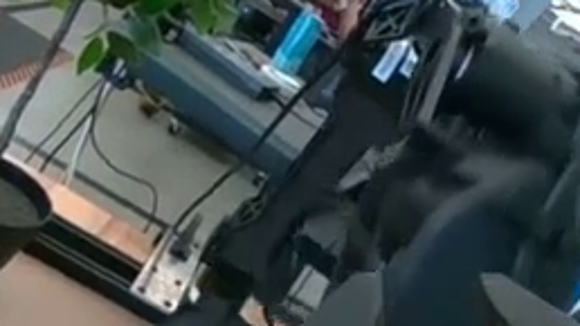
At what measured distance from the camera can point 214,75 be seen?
4.394 feet

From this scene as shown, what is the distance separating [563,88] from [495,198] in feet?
0.309

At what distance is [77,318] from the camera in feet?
2.378

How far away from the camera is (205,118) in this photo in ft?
4.186

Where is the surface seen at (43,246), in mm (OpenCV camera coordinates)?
(-255, 87, 787)

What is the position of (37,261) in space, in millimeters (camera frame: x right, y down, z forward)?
(-257, 102, 774)

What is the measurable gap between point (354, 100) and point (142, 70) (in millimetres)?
751

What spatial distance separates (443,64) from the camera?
331 mm

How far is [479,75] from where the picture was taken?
1.053ft

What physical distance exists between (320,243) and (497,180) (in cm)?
41.3

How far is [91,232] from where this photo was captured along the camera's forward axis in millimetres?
862

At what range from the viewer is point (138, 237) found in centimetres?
91.0

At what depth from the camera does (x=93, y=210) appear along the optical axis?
3.025 feet

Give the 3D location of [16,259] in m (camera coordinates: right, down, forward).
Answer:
(-0.271, 0.097, 0.756)

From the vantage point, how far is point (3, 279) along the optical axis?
0.717 m
